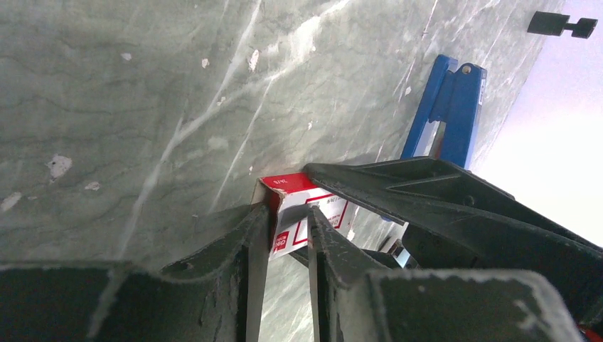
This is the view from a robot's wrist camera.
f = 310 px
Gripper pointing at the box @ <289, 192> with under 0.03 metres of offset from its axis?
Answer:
Yes.
